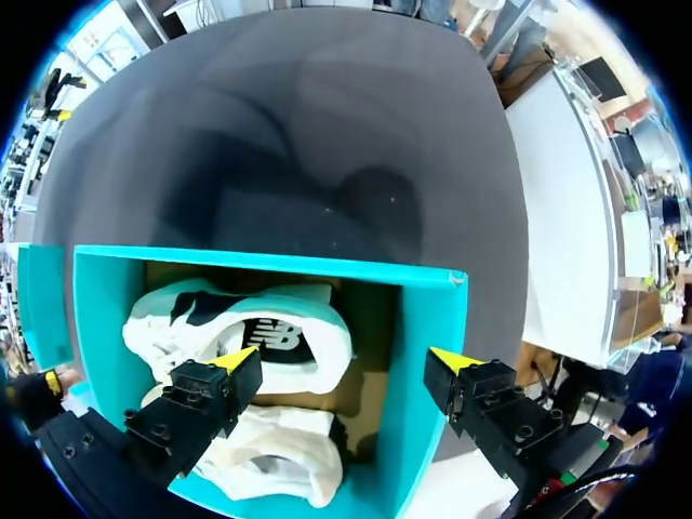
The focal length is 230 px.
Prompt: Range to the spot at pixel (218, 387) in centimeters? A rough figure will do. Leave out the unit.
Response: 6

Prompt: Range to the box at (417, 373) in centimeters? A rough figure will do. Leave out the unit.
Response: 18

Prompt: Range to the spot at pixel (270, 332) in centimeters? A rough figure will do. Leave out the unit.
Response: 21

